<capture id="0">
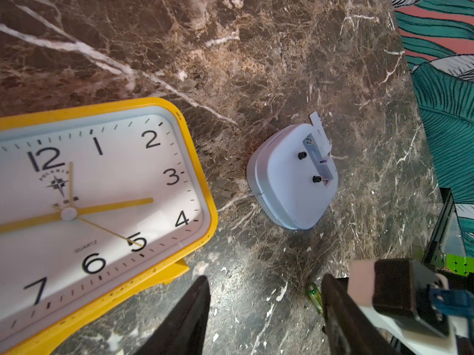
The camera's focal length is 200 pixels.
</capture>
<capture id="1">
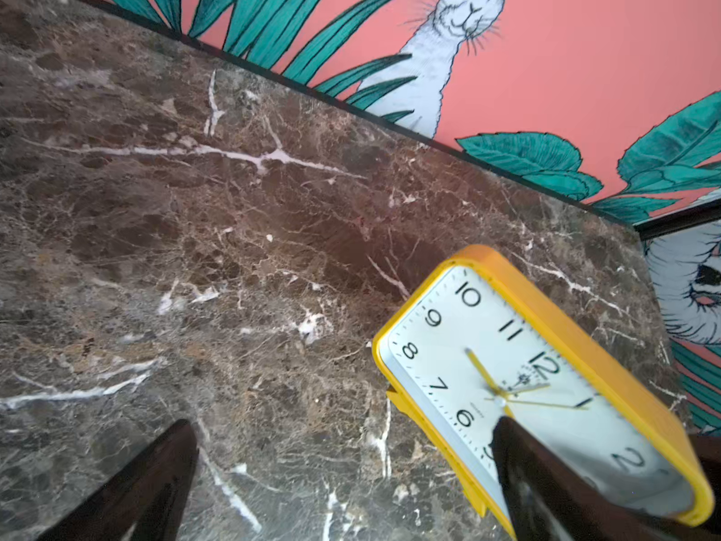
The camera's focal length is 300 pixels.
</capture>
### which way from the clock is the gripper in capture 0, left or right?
Right.

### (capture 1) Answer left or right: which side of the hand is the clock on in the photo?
Right.

